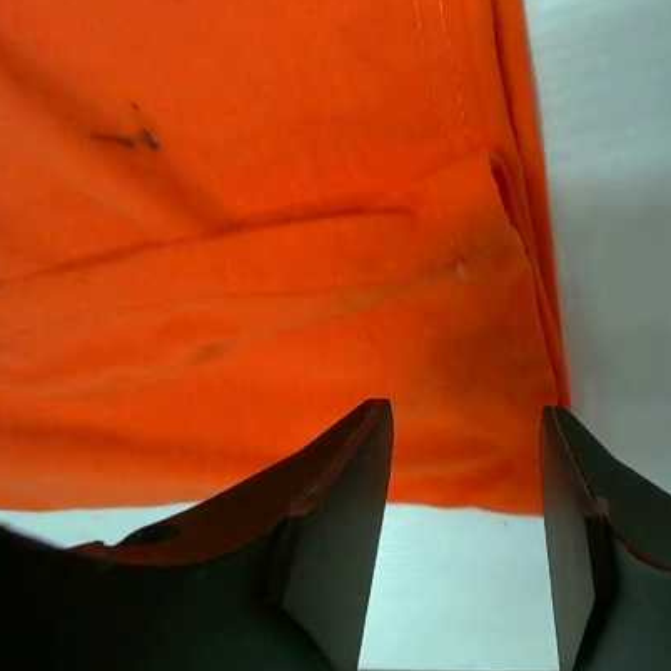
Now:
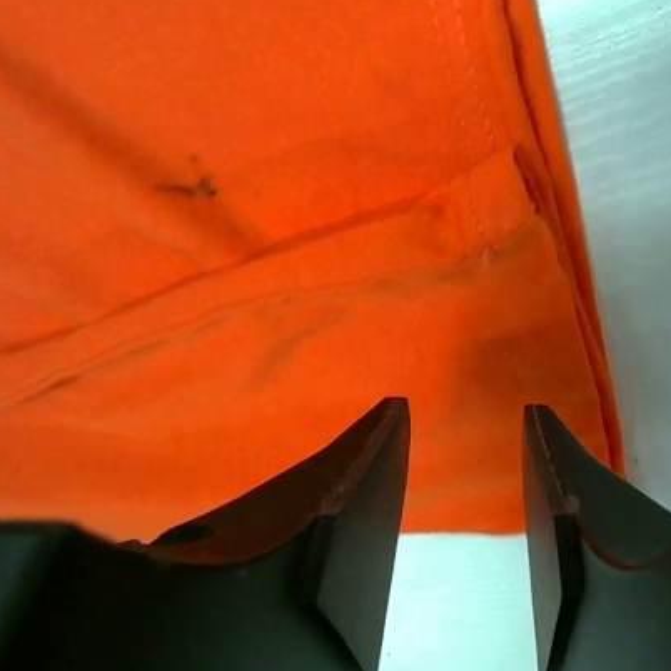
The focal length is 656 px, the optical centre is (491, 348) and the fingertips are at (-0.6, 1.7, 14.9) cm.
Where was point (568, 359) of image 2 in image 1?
[528, 350]
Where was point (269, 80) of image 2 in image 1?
[227, 32]
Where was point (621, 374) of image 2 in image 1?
[575, 357]
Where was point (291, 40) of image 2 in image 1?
out of view
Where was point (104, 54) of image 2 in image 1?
out of view
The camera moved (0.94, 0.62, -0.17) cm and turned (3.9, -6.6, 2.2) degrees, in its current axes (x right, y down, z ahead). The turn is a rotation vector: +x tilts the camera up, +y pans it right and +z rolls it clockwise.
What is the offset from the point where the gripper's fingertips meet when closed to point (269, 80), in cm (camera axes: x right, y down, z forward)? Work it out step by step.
In image 1: (227, 32)
Lens distortion: small
Without the rotation = (227, 32) rotated by (-3.9, 6.6, -2.2) degrees = (307, 104)
Shift in x = 307 - 269 = 38 px
Pixels from centre = 307 - 491 = -184 px
Depth = (focal length × move right - pixels from centre × move ahead) / shift = (656 × 0.94 - (-184) × (-0.17)) / 38 = (616.64 - 31.28) / 38 = 585.36 / 38 = 15.4 cm
Right of the camera = (x - centre x) × depth / focal length = (269 - 491) × 15.4 / 656 = -5.2 cm
Down from the camera = (y - centre y) × depth / focal length = (80 - 348) × 15.4 / 656 = -6.3 cm
From the fingertips = (right, down, depth) - fingertips = (-5.2, -6.3, 15.4) - (-0.6, 1.7, 14.9) = (-4.6, -8.0, 0.5) cm
Is that point where the fingertips would close? no
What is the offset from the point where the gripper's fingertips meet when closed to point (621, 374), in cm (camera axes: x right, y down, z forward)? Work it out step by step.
In image 1: (575, 357)
Lens distortion: small
Without the rotation = (575, 357) rotated by (-3.9, 6.6, -2.2) degrees = (655, 398)
Shift in x = 655 - 621 = 34 px
Pixels from centre = 655 - 491 = 164 px
Depth = (focal length × move right - pixels from centre × move ahead) / shift = (656 × 0.94 - 164 × (-0.17)) / 34 = (616.64 - (-27.88)) / 34 = 644.52 / 34 = 19.0 cm
Right of the camera = (x - centre x) × depth / focal length = (621 - 491) × 19.0 / 656 = 3.8 cm
Down from the camera = (y - centre y) × depth / focal length = (374 - 348) × 19.0 / 656 = 0.8 cm
From the fingertips = (right, down, depth) - fingertips = (3.8, 0.8, 19.0) - (-0.6, 1.7, 14.9) = (4.4, -0.9, 4.1) cm
Is that point where the fingertips would close? no
